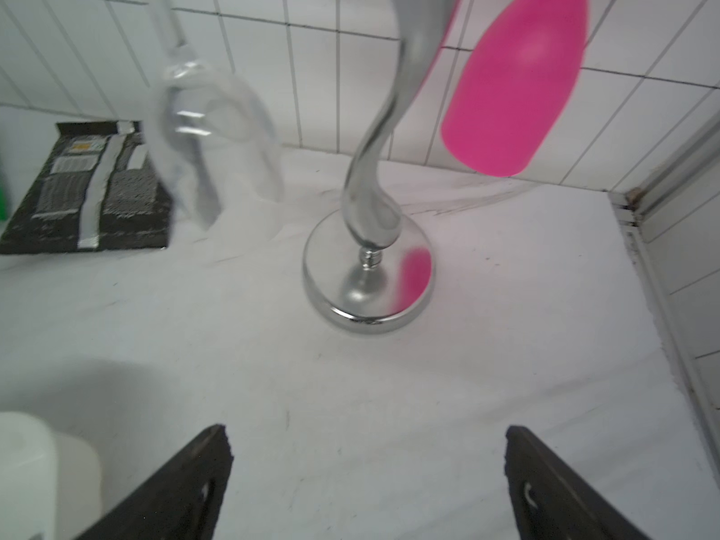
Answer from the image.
**Question:** Say the depth of the spot at pixel (81, 346). Give it in meters.
**Answer:** 0.293 metres

**Question:** what is distance between the spot at pixel (81, 346) and the spot at pixel (252, 402)
Give it in meters.
**Answer:** 0.172 metres

**Question:** What depth does the camera see the spot at pixel (478, 346) at, in meters?
**Answer:** 0.306 metres

**Question:** I want to know how far the spot at pixel (346, 339) is from the spot at pixel (71, 411). Give it in meters.
**Answer:** 0.239 metres

**Question:** quick q: the spot at pixel (252, 402) farther from cam than the spot at pixel (655, 149)? (yes/no)
**Answer:** no

**Question:** For the log: distance between the spot at pixel (478, 346) and the spot at pixel (655, 149), in meters?
**Answer:** 0.352 metres

**Question:** How far off is the spot at pixel (420, 298) from whoever took this picture, in meters?
**Answer:** 0.312 metres

**Question:** Looking at this photo, what's the depth of the spot at pixel (346, 339), in meters?
**Answer:** 0.306 metres

